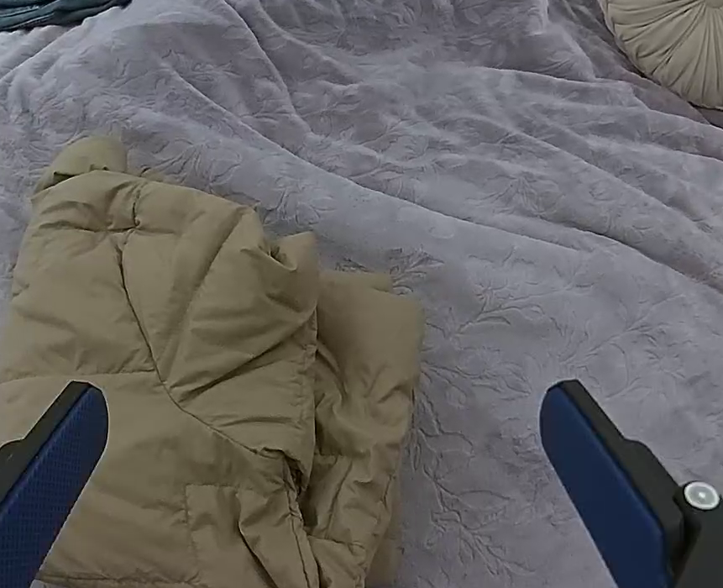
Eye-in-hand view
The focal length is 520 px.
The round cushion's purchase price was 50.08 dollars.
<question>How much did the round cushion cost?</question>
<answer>The round cushion cost 50.08 dollars.</answer>
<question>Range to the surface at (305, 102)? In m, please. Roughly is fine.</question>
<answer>0.57 metres</answer>
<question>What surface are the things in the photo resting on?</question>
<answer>They are resting on a soft, wrinkled greyish-lilac blanket, probably spread over a bed.</answer>
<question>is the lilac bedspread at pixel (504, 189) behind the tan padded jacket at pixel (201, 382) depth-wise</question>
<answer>yes</answer>
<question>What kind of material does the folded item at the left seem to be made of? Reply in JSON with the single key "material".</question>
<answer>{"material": "padded fabric"}</answer>
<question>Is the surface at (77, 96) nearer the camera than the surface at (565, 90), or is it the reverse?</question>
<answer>the surface at (77, 96)</answer>
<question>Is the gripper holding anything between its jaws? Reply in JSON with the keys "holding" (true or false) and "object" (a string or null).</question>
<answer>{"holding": false, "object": null}</answer>
